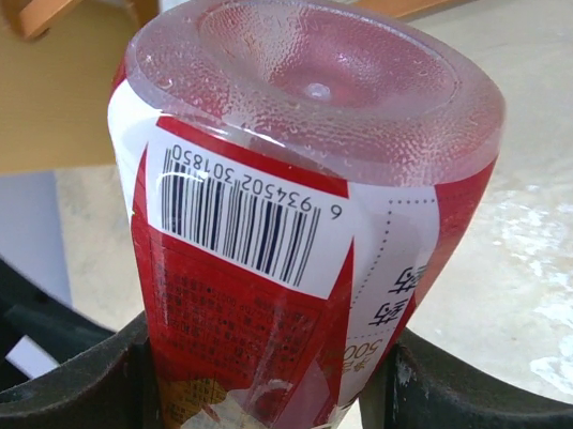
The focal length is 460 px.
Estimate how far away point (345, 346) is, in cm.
8.2
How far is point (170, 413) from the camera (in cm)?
11.1
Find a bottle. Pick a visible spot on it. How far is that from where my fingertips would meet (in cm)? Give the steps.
Where the fingertips would meet: pixel (265, 305), depth ≈ 15.0 cm
Bottle: pixel (303, 119), depth ≈ 6.6 cm
Forward = object depth - fingertip depth = 6.6 - 15.0 = -8.4 cm
Right of the fingertips ≈ 0.6 cm
Down from the fingertips ≈ -3.5 cm
Straight-line distance = sqrt(forward^2 + right^2 + down^2) = sqrt((-8.4)^2 + 0.6^2 + (-3.5)^2) = 9.1 cm
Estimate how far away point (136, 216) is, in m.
0.078
